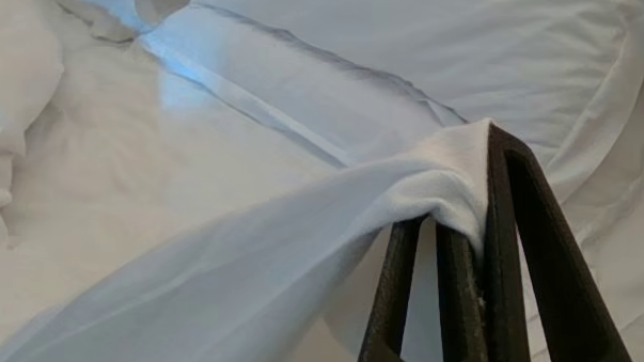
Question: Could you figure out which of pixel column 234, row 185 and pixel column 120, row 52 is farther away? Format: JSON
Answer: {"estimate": "pixel column 120, row 52"}

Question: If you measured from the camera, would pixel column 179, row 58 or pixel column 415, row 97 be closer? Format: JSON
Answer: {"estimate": "pixel column 415, row 97"}

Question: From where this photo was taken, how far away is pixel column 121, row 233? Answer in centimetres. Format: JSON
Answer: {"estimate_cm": 81.1}

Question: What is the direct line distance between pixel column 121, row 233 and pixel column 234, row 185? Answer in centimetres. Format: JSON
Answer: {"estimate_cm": 14.1}

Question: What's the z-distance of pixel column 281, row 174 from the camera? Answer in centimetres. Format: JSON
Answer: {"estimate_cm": 86.9}

